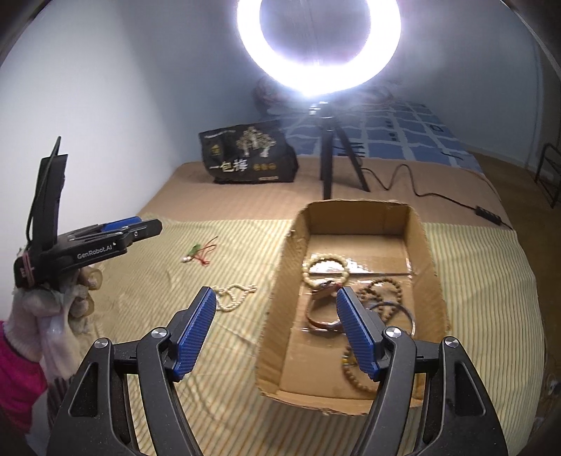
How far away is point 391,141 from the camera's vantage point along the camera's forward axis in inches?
23.22

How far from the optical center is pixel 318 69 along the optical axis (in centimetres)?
25.0

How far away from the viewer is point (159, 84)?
0.52 metres

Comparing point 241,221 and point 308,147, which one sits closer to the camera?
point 241,221

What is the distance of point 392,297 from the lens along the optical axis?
232mm

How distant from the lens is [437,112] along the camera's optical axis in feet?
3.29

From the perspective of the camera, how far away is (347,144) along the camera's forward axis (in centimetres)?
35.0

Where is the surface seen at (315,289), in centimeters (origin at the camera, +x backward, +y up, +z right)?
(-24.3, -6.6, 4.6)

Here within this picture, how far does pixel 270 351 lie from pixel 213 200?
1.296 ft

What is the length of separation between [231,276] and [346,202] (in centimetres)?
20.2

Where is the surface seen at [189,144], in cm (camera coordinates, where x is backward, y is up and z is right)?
(-71.6, 33.3, -32.3)

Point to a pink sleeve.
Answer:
(15, 379)

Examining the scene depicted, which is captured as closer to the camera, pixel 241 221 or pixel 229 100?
pixel 241 221

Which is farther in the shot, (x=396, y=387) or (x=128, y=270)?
(x=128, y=270)

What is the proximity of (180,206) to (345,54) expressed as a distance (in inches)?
19.37

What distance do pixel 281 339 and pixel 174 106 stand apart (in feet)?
2.54

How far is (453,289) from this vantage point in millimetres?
211

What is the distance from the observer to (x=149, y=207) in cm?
55.7
